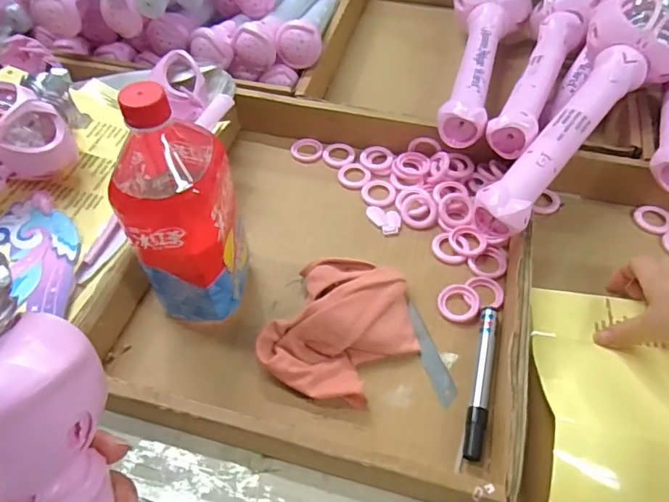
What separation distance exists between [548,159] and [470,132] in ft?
0.287

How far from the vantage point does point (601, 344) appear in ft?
1.518

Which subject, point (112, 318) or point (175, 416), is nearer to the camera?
point (175, 416)

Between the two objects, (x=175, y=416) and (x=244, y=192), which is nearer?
(x=175, y=416)

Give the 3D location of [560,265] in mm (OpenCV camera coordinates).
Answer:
(227, 15, 529)

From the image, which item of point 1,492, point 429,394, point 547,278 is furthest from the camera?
point 547,278

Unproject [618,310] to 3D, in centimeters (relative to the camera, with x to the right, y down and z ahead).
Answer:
(26.0, 5.5, 48.3)

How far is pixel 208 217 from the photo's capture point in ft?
1.260

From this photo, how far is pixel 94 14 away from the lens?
64.6 cm

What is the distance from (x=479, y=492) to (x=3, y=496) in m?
0.270

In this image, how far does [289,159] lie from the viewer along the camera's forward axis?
2.025ft

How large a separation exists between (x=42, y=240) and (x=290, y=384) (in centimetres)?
27.2

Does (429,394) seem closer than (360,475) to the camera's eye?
No

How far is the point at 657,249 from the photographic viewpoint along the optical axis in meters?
0.525

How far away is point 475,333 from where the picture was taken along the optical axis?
0.469 metres

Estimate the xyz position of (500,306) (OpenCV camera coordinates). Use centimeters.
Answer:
(15.2, 5.1, 48.4)

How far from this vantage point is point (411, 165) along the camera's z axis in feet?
1.949

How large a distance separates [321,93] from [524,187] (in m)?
0.327

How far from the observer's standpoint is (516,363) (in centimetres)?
40.7

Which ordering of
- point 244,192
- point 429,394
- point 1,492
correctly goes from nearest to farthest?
point 1,492
point 429,394
point 244,192

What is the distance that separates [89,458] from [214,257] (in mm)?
185

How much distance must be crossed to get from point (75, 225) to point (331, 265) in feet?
0.805

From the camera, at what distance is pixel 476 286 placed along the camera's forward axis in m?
0.497
